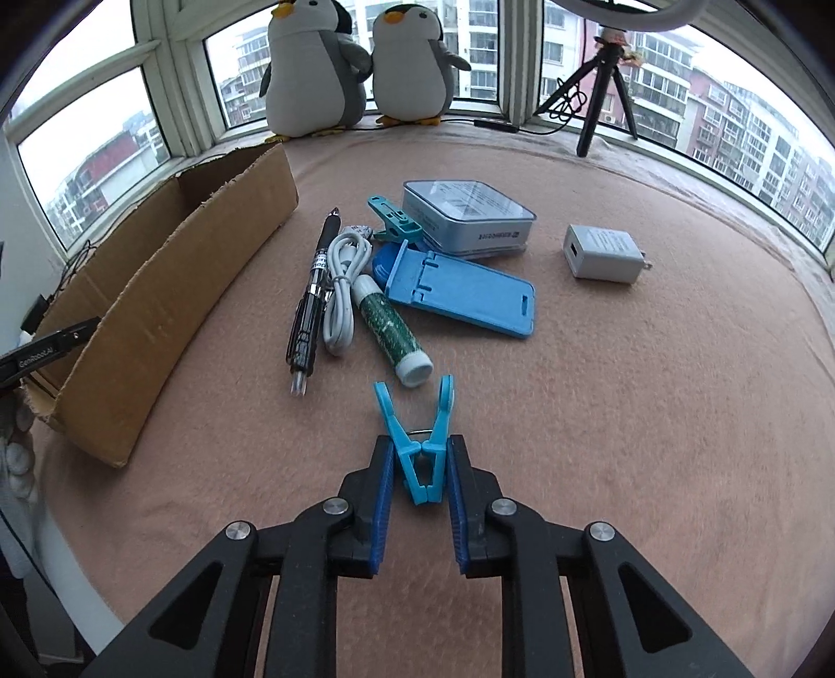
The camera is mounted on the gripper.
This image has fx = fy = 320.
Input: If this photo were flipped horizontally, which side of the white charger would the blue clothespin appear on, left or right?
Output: Right
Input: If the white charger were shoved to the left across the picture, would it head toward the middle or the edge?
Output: The middle
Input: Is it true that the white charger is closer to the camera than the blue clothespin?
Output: No
